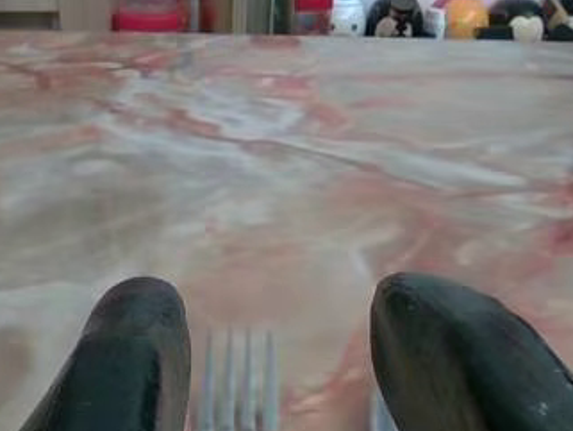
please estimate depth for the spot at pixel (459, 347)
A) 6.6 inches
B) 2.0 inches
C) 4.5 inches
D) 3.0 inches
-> D
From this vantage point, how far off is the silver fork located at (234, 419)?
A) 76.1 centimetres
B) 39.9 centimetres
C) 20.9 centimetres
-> C
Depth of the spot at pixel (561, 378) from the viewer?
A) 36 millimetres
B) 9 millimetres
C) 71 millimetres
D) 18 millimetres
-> C
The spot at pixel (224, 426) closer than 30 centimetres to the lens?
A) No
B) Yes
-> B
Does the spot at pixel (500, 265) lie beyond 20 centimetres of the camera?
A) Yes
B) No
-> A
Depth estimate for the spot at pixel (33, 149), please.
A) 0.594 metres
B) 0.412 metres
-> B
